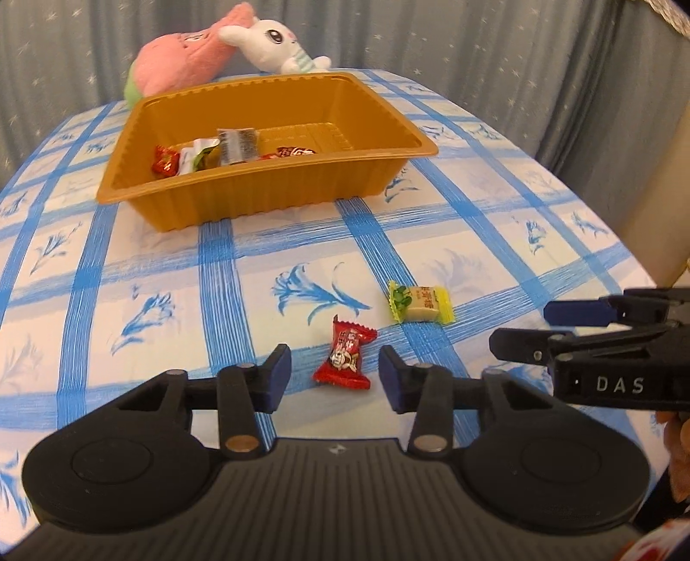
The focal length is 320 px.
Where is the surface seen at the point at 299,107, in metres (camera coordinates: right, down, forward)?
(-0.046, -0.204, 0.359)

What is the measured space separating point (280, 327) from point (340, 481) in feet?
0.490

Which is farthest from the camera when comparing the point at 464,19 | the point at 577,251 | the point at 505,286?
the point at 464,19

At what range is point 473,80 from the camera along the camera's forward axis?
0.865 meters

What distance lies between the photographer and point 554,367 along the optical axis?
11.4 centimetres

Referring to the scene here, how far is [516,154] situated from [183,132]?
0.462 meters

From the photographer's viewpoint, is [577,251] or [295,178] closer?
[295,178]

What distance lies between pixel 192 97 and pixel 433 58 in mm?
709

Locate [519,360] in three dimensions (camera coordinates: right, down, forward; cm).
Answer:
(10.2, 4.9, 15.4)

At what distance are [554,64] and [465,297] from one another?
1115 mm

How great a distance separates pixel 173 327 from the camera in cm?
18.5

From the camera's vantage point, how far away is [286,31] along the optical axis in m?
0.390

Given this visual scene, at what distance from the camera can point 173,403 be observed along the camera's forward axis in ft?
0.237

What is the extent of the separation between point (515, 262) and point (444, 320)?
0.110 m

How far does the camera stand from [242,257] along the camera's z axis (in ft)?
0.755

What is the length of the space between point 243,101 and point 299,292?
259mm

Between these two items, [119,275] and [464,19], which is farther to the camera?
[464,19]

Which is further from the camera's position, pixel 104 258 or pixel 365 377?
pixel 104 258

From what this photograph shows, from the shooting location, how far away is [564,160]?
3.567 feet

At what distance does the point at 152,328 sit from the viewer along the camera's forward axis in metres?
0.183

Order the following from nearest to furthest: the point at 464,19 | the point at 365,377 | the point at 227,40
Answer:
the point at 365,377, the point at 227,40, the point at 464,19

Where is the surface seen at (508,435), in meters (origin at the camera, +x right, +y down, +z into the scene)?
(0.038, 0.035, 0.057)

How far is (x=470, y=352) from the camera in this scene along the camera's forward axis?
0.629ft
